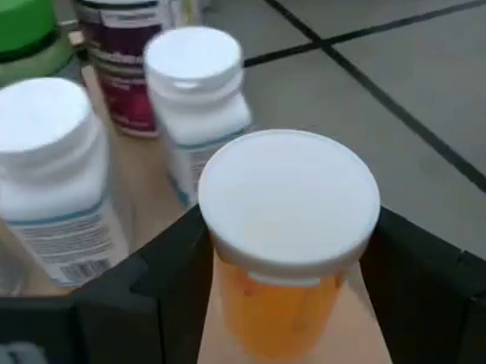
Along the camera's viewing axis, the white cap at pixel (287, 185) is 0.10 m out.
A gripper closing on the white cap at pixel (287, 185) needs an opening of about 0.04 m.
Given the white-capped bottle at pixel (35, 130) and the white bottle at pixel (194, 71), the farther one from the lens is the white bottle.
